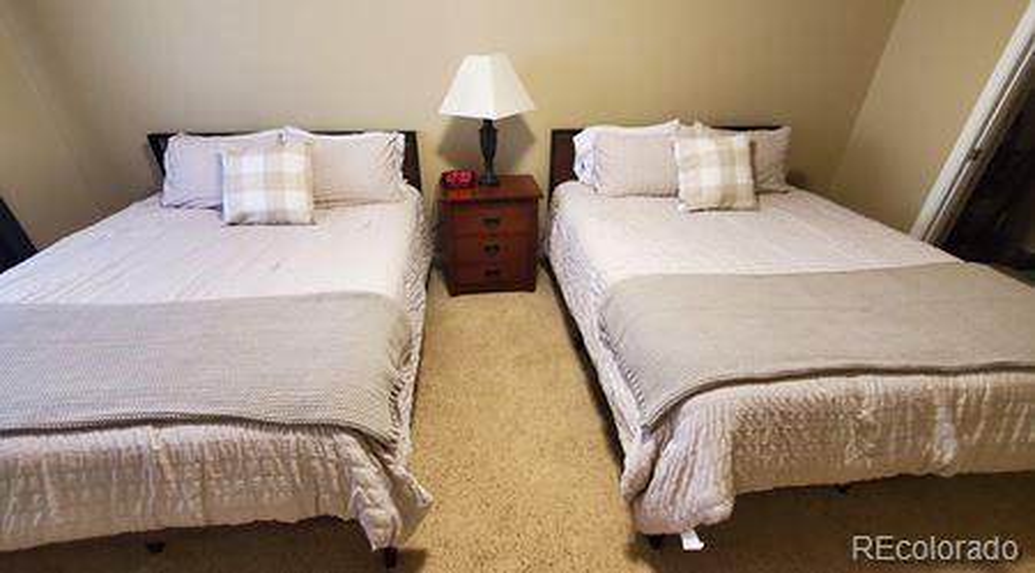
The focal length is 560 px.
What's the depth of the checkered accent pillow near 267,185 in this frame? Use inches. Roughly 110.4 inches.
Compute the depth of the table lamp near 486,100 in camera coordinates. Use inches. I'd estimate 116.0 inches.
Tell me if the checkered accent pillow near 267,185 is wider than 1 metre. Nope
